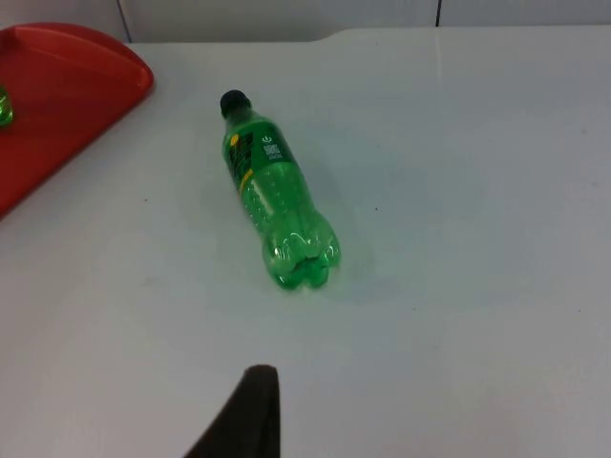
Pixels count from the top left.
the spot at pixel (200, 16) depth estimate: 28.9 inches.
viewer distance to the spot at pixel (337, 17): 28.4 inches.
the spot at pixel (307, 58) range from camera: 27.2 inches.
direct distance the spot at pixel (200, 16)–the spot at pixel (307, 58): 6.1 inches.
distance from the spot at pixel (18, 282) to the spot at pixel (294, 122): 12.0 inches.
spatial distance the spot at pixel (337, 17) to the spot at pixel (240, 70): 5.7 inches.
